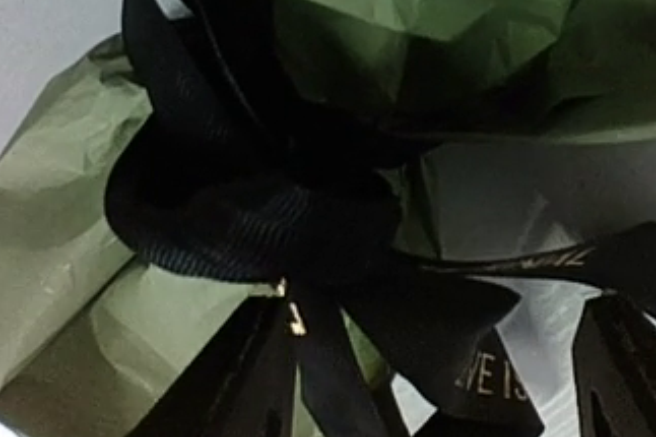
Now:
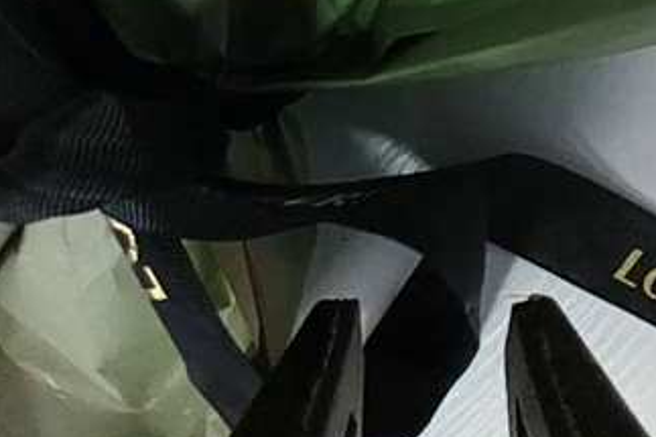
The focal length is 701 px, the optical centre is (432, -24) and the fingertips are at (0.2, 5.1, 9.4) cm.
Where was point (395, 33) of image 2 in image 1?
[560, 94]
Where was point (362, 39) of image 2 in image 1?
[522, 94]
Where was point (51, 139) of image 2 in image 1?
[232, 213]
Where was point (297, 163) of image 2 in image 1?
[431, 195]
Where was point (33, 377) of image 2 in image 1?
[128, 379]
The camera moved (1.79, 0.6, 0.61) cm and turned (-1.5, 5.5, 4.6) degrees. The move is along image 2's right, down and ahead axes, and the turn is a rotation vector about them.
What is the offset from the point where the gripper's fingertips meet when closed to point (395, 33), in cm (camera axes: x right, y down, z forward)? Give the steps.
Match in image 1: (560, 94)
Lens distortion: small
Without the rotation = (560, 94) rotated by (1.5, -5.5, -4.6) degrees = (499, 66)
Disparity in x = 499 - 395 = 104 px
Pixels from centre = 499 - 432 = 67 px
Depth = (focal length · move right - pixels from centre · move ahead) / disparity = (701 · 1.79 - 67 · 0.61) / 104 = (1254.79 - 40.87) / 104 = 1213.92 / 104 = 11.7 cm
Right of the camera = (x - centre x) · depth / focal length = (395 - 432) · 11.7 / 701 = -0.6 cm
Down from the camera = (y - centre y) · depth / focal length = (33 - (-24)) · 11.7 / 701 = 1.0 cm
From the fingertips = (right, down, depth) - fingertips = (-0.6, 1.0, 11.7) - (0.2, 5.1, 9.4) = (-0.8, -4.1, 2.3) cm
Would closing now pinch that exact spot? no
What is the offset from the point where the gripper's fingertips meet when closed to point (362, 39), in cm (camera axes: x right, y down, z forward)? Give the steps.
Match in image 1: (522, 94)
Lens distortion: small
Without the rotation = (522, 94) rotated by (1.5, -5.5, -4.6) degrees = (462, 70)
Disparity in x = 462 - 362 = 100 px
Pixels from centre = 462 - 432 = 30 px
Depth = (focal length · move right - pixels from centre · move ahead) / disparity = (701 · 1.79 - 30 · 0.61) / 100 = (1254.79 - 18.3) / 100 = 1236.49 / 100 = 12.4 cm
Right of the camera = (x - centre x) · depth / focal length = (362 - 432) · 12.4 / 701 = -1.2 cm
Down from the camera = (y - centre y) · depth / focal length = (39 - (-24)) · 12.4 / 701 = 1.1 cm
From the fingertips = (right, down, depth) - fingertips = (-1.2, 1.1, 12.4) - (0.2, 5.1, 9.4) = (-1.4, -4.0, 3.0) cm
Would closing now pinch that exact spot? no
